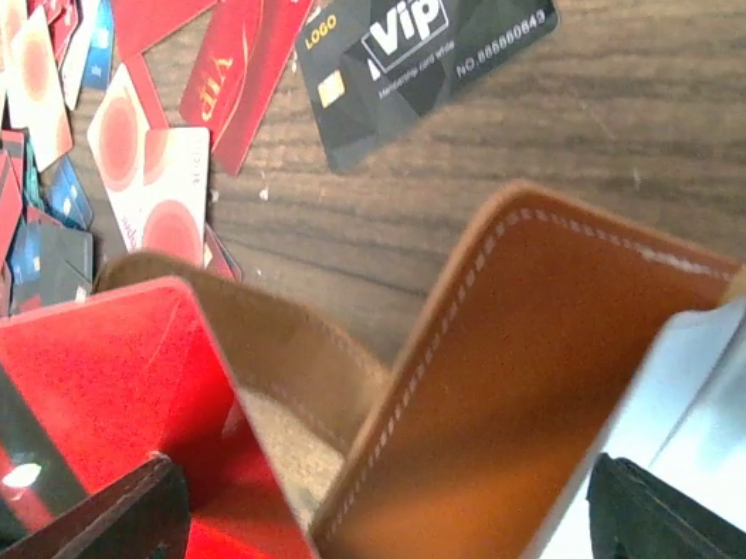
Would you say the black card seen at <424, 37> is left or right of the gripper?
Right
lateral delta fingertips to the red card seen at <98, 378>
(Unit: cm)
Left: 4.6 cm
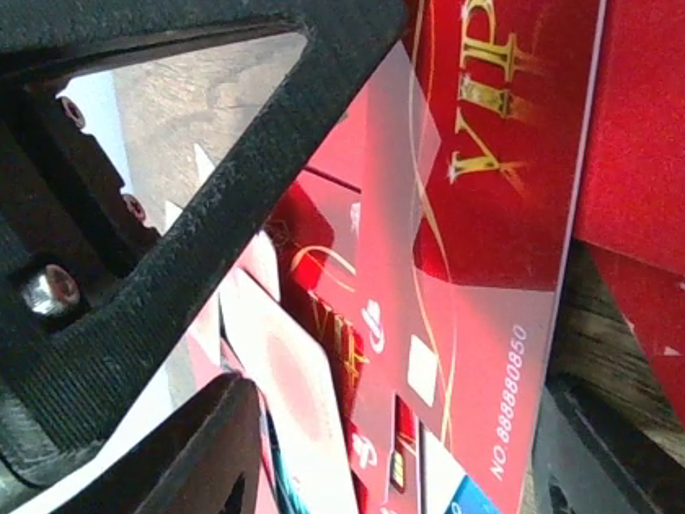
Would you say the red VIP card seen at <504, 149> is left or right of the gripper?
Right
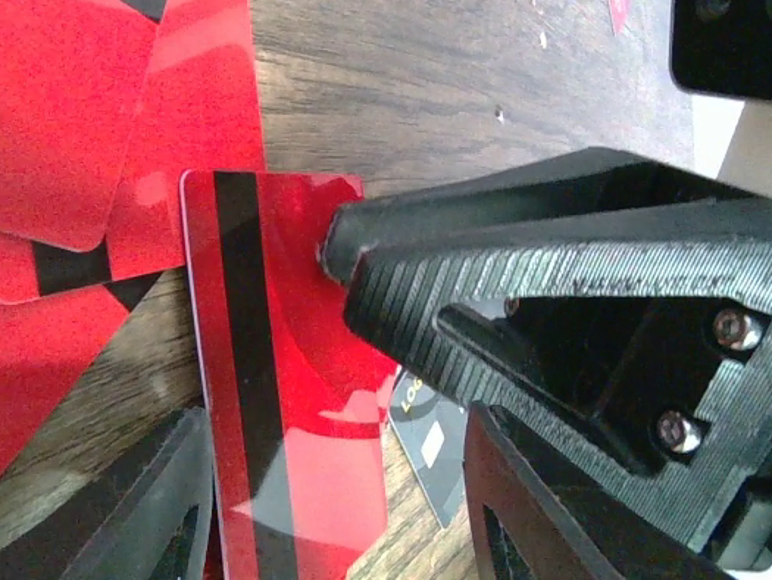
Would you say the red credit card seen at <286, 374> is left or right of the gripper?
Left
